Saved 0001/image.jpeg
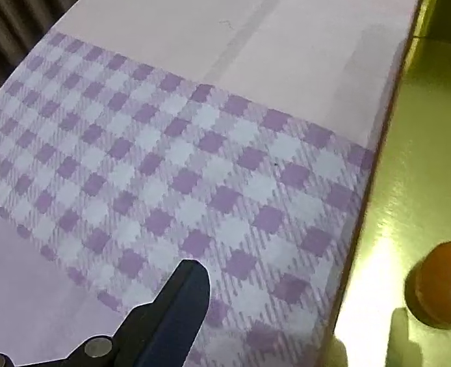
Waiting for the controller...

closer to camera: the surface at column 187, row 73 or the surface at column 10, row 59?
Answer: It's the surface at column 187, row 73.
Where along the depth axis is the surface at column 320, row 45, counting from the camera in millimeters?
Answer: It's 239 mm away.
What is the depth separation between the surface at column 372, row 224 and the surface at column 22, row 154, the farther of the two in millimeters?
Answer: The surface at column 22, row 154 sits 67 mm further back.
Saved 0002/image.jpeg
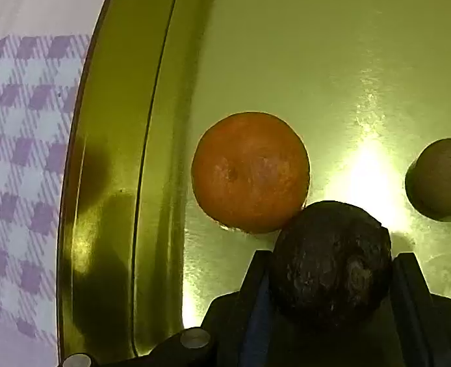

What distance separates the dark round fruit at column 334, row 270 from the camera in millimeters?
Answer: 100 mm or so.
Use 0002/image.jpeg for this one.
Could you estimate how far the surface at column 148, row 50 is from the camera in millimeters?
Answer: Approximately 149 mm.
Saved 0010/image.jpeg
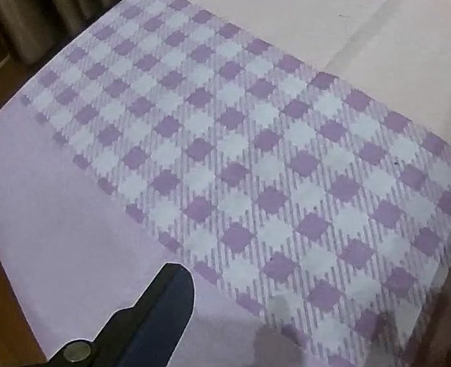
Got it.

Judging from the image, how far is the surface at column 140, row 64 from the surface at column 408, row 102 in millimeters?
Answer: Straight line: 174 mm.
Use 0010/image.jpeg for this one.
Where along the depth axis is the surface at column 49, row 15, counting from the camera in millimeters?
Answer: I'd say 923 mm.
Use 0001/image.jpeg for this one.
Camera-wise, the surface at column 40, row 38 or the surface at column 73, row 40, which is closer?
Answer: Going with the surface at column 73, row 40.
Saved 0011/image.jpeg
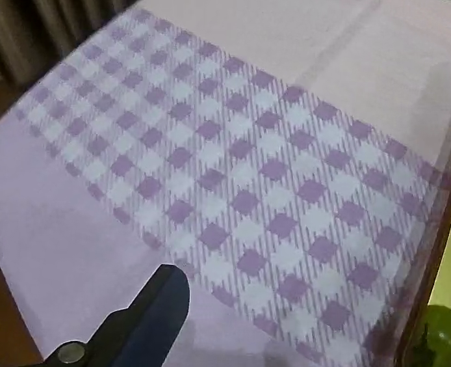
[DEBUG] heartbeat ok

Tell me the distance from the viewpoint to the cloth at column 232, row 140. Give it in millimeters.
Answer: The cloth at column 232, row 140 sits about 244 mm away.
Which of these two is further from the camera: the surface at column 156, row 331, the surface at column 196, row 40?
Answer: The surface at column 196, row 40 is the more distant one.
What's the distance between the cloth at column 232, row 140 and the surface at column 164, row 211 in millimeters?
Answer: roughly 60 mm
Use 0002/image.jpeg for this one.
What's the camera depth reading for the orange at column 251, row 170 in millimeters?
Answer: Roughly 114 mm from the viewpoint.
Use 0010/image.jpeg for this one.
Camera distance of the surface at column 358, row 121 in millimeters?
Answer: Estimated at 215 mm.
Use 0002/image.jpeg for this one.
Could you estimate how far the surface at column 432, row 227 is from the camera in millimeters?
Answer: About 124 mm.
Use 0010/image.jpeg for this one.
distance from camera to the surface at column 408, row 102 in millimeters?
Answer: 216 mm or so.
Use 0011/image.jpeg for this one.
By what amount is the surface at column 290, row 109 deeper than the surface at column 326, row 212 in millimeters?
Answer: Roughly 36 mm.
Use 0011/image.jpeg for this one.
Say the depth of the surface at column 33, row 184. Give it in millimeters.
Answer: The depth is 245 mm.
